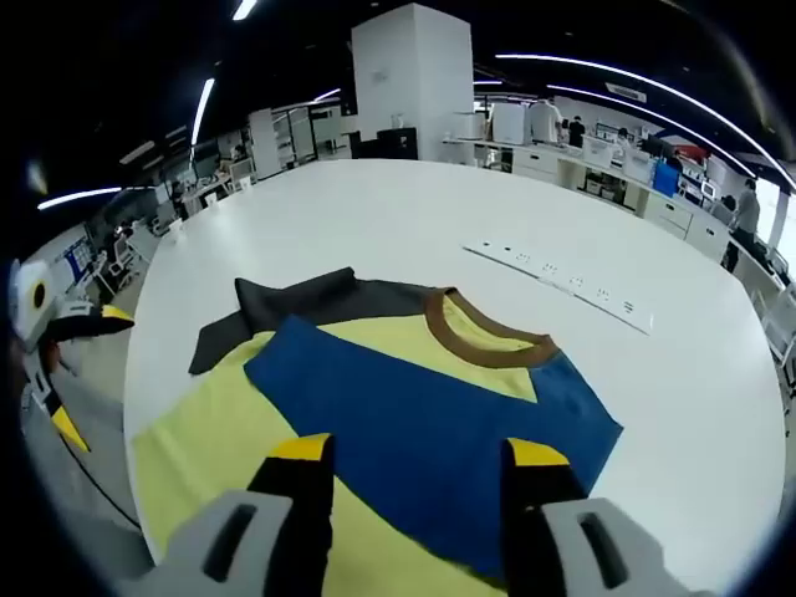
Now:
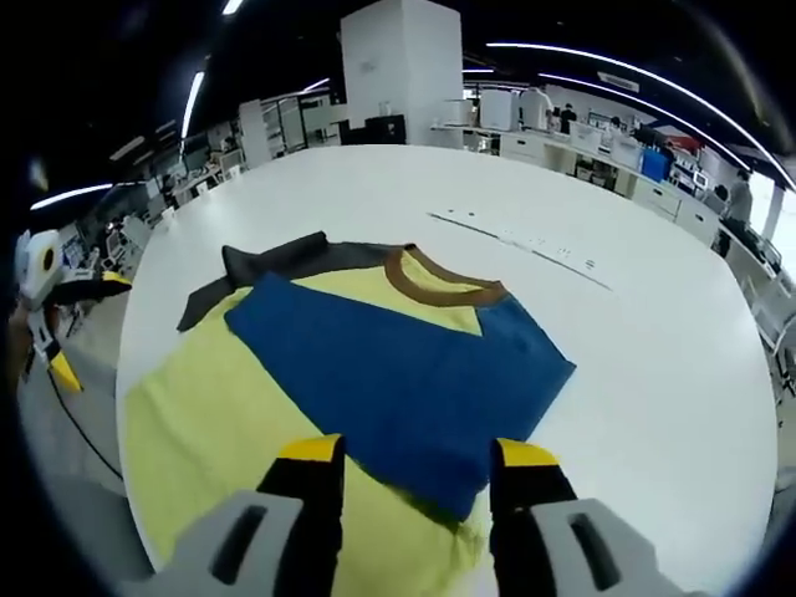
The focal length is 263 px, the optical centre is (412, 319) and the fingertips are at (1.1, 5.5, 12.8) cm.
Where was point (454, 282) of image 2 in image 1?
[503, 337]
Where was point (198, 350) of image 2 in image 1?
[214, 400]
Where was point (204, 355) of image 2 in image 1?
[221, 406]
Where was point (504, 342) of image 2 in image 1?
[556, 406]
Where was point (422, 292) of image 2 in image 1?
[470, 350]
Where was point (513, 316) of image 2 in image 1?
[564, 376]
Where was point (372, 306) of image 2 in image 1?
[417, 366]
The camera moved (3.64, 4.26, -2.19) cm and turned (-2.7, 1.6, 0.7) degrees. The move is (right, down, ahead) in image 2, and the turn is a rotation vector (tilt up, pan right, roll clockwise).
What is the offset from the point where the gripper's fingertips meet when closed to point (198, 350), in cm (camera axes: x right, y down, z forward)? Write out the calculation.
Same point in image 1: (214, 400)
Lens distortion: too large to triangulate
Depth by eye ≈ 22.1 cm
Right of the camera ≈ -24.1 cm
Down from the camera ≈ 3.4 cm
From the fingertips = (right, down, depth) - fingertips = (-24.1, 3.4, 22.1) - (1.1, 5.5, 12.8) = (-25.2, -2.1, 9.3) cm
Is that point where the fingertips would close? no
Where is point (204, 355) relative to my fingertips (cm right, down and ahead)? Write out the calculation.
Same point in image 1: (221, 406)
Lens distortion: too large to triangulate
Depth by eye ≈ 21.6 cm
Right of the camera ≈ -22.5 cm
Down from the camera ≈ 3.8 cm
From the fingertips = (right, down, depth) - fingertips = (-22.5, 3.8, 21.6) - (1.1, 5.5, 12.8) = (-23.6, -1.7, 8.8) cm
Is that point where the fingertips would close? no
